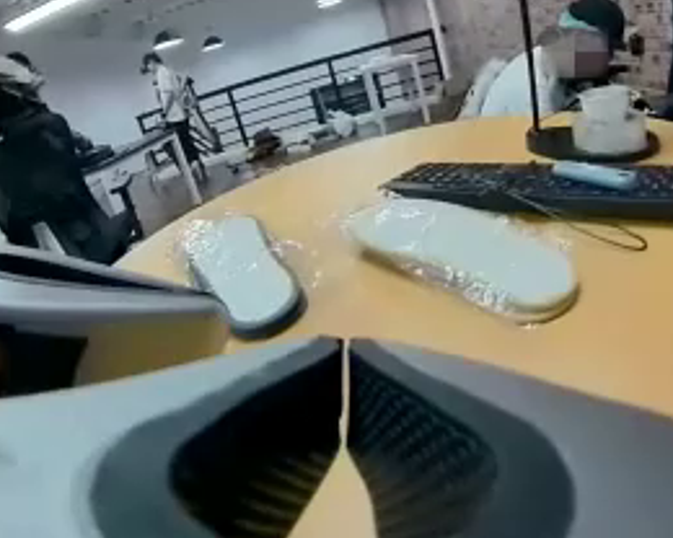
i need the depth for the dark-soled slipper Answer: 45 centimetres
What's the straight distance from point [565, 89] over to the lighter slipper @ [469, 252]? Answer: 116 centimetres
